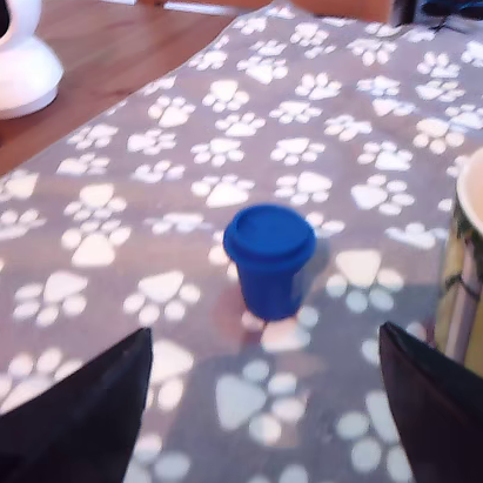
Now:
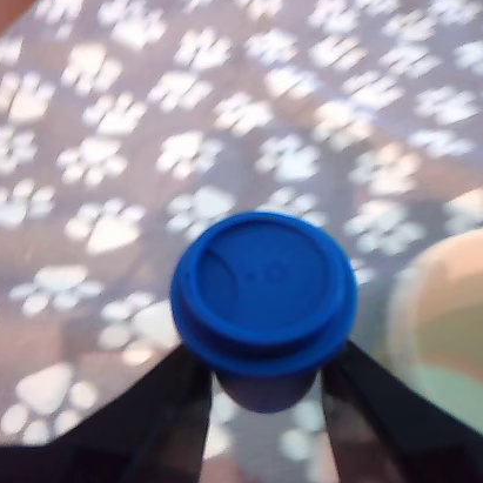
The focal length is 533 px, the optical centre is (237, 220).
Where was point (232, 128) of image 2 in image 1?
[337, 135]
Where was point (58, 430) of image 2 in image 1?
[167, 315]
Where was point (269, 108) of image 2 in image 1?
[372, 124]
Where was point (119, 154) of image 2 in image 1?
[240, 148]
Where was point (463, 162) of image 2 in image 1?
out of view
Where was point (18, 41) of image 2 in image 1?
[173, 78]
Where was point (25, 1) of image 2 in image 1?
[181, 59]
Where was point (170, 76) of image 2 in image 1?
[289, 103]
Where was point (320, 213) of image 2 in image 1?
[411, 193]
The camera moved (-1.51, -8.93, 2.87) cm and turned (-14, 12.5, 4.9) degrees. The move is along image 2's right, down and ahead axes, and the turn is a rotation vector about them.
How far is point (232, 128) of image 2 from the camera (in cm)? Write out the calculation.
Same point in image 1: (337, 135)
Lens distortion: small
With the camera's turn undone = (337, 135) rotated by (14, -12.5, -4.9) degrees = (208, -9)
Disparity in y = -9 - 128 = -137 px
Pixels from centre = -9 - 220 = -229 px
Depth = (focal length * move down - pixels from centre * move ahead) / disparity = (533 * (-8.93) - (-229) * 2.87) / (-137) = (-4759.69 - (-657.23)) / (-137) = -4102.46 / (-137) = 29.9 cm
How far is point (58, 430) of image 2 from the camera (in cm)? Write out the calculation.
Same point in image 1: (167, 315)
Lens distortion: small
With the camera's turn undone = (167, 315) rotated by (14, -12.5, -4.9) degrees = (48, 196)
Disparity in y = 196 - 430 = -234 px
Pixels from centre = 196 - 220 = -24 px
Depth = (focal length * move down - pixels from centre * move ahead) / disparity = (533 * (-8.93) - (-24) * 2.87) / (-234) = (-4759.69 - (-68.88)) / (-234) = -4690.81 / (-234) = 20.0 cm
